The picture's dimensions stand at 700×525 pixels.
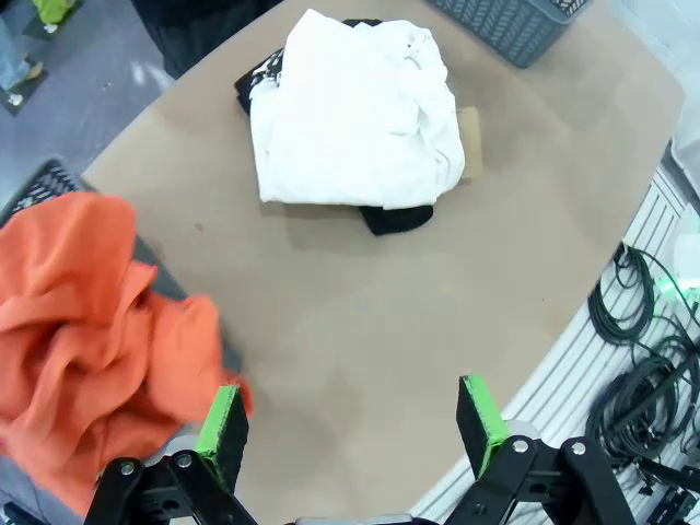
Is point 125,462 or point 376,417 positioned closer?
point 125,462

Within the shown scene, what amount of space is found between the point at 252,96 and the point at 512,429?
40.5 cm

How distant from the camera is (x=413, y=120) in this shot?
35.7cm

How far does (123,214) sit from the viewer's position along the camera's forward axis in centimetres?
28.8

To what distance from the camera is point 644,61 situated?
1.728ft

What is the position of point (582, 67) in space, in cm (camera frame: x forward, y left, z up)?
(50.8, -37.8, 31.9)

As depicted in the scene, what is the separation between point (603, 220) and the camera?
46.9cm

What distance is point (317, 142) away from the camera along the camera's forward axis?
1.184ft

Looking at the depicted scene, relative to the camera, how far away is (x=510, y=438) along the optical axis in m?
0.099

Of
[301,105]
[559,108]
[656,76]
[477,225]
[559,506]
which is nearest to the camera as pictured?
[559,506]

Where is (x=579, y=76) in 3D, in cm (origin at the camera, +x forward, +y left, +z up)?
(50.4, -36.5, 29.8)

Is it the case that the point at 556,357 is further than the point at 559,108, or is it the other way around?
the point at 556,357

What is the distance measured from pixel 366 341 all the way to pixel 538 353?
21.3 cm

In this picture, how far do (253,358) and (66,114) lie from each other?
5.560ft

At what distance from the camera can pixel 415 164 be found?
373mm

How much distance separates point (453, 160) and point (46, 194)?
0.444 metres

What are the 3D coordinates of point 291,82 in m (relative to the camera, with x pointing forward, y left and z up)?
(0.349, 0.055, 0.173)

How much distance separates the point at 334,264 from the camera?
44.0 cm

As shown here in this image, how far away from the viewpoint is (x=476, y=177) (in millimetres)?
465

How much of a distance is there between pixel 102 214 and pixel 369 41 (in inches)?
12.16

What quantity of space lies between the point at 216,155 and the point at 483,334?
1.260ft

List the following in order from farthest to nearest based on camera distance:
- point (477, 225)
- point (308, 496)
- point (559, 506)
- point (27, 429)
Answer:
point (477, 225)
point (308, 496)
point (27, 429)
point (559, 506)

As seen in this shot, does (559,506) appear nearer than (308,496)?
Yes
